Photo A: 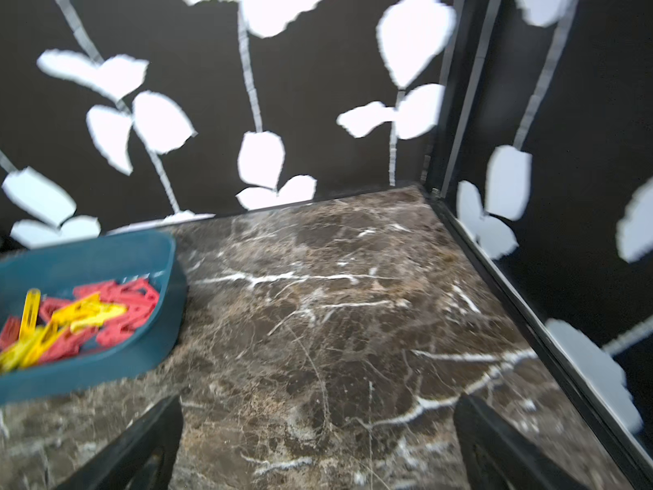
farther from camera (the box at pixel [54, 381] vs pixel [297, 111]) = Pixel [297, 111].
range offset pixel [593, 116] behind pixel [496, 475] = 8 in.
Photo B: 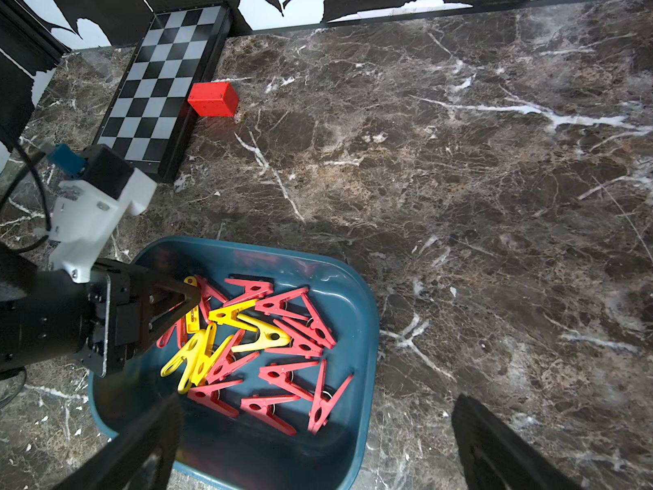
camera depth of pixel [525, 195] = 11 in.
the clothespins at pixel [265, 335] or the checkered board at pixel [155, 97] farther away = The checkered board.
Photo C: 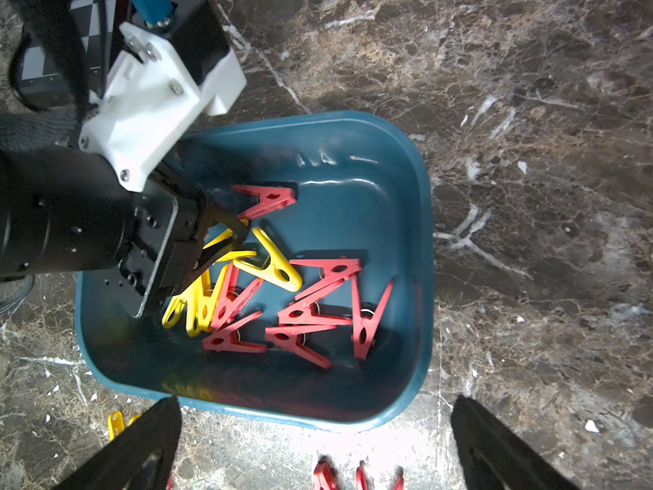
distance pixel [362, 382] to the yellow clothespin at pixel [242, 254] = 5 in.
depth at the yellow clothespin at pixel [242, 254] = 9 in.
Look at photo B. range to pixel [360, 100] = 14 in.
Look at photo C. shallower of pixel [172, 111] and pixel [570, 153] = Pixel [172, 111].
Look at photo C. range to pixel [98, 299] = 8 in.
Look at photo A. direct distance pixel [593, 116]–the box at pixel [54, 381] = 22 in.
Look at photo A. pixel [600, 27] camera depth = 10 in.
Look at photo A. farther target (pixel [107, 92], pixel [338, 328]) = Pixel [107, 92].
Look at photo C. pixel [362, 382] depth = 7 in.
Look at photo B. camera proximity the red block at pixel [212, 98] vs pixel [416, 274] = Pixel [416, 274].
